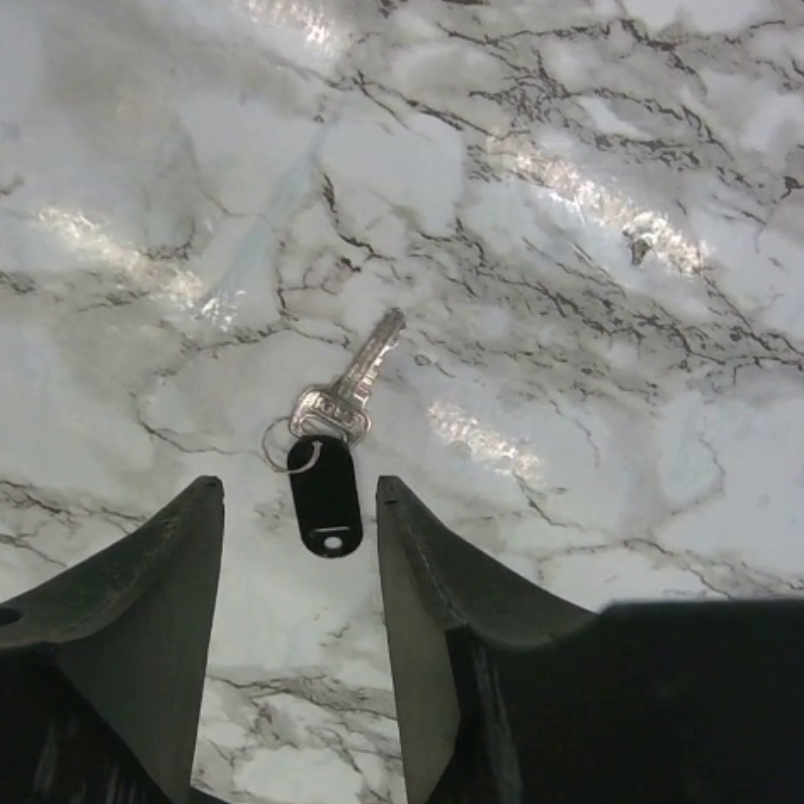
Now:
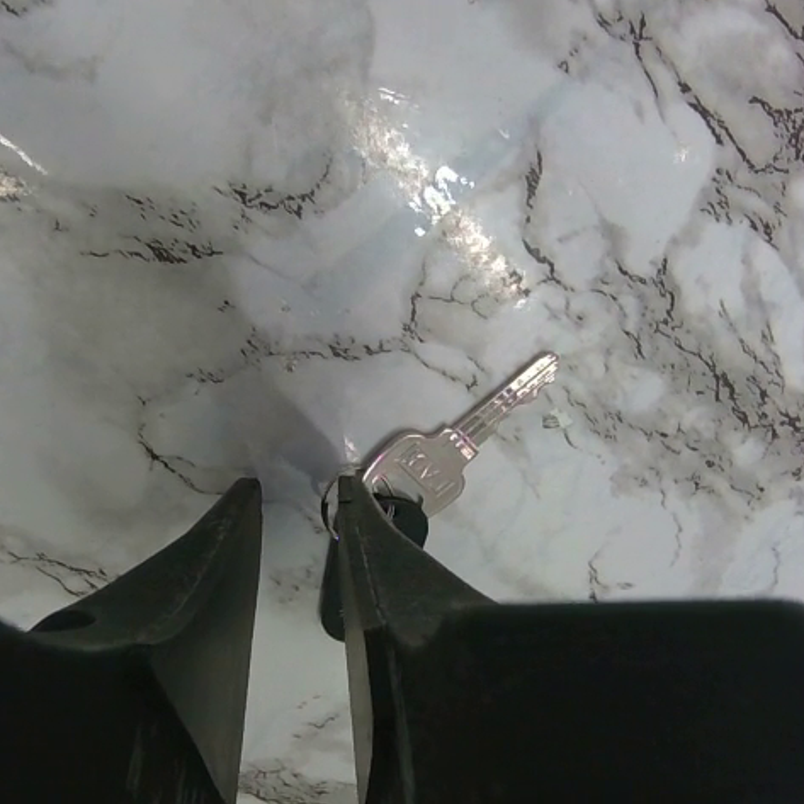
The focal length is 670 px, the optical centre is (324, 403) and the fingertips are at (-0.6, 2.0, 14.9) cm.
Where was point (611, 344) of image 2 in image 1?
[443, 291]
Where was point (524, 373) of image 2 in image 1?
[381, 328]
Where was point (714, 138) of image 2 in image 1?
[454, 127]
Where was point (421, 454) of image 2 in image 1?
[328, 402]
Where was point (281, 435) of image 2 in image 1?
[226, 404]
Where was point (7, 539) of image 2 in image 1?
[82, 499]
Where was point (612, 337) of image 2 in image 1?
[442, 286]
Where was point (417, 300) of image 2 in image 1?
[282, 292]
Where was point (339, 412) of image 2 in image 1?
[259, 380]
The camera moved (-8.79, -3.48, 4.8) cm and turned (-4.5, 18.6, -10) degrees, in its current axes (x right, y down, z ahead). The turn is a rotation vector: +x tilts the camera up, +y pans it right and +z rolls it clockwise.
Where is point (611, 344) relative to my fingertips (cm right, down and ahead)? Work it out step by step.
In image 1: (443, 291)
Lens distortion: small
Without the rotation = (443, 291) rotated by (4.5, -18.6, 10) degrees = (247, 241)
Disparity in x = 247 - 611 = -364 px
Pixels from centre = 247 - 324 = -77 px
Depth = (focal length × move right - pixels from centre × move ahead) / disparity = (670 × (-8.79) - (-77) × 4.8) / (-364) = (-5889.3 - (-369.6)) / (-364) = -5519.7 / (-364) = 15.2 cm
Right of the camera = (x - centre x) × depth / focal length = (611 - 324) × 15.2 / 670 = 6.5 cm
Down from the camera = (y - centre y) × depth / focal length = (344 - 403) × 15.2 / 670 = -1.3 cm
From the fingertips = (right, down, depth) - fingertips = (6.5, -1.3, 15.2) - (-0.6, 2.0, 14.9) = (7.1, -3.3, 0.3) cm
Would closing now pinch that exact spot? no
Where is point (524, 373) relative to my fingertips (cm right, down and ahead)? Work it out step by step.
In image 1: (381, 328)
Lens distortion: small
Without the rotation = (381, 328) rotated by (4.5, -18.6, 10) degrees = (178, 264)
Disparity in x = 178 - 524 = -346 px
Pixels from centre = 178 - 324 = -146 px
Depth = (focal length × move right - pixels from centre × move ahead) / disparity = (670 × (-8.79) - (-146) × 4.8) / (-346) = (-5889.3 - (-700.8)) / (-346) = -5188.5 / (-346) = 15.0 cm
Right of the camera = (x - centre x) × depth / focal length = (524 - 324) × 15.0 / 670 = 4.5 cm
Down from the camera = (y - centre y) × depth / focal length = (373 - 403) × 15.0 / 670 = -0.7 cm
From the fingertips = (right, down, depth) - fingertips = (4.5, -0.7, 15.0) - (-0.6, 2.0, 14.9) = (5.1, -2.7, 0.1) cm
Would closing now pinch that exact spot? no
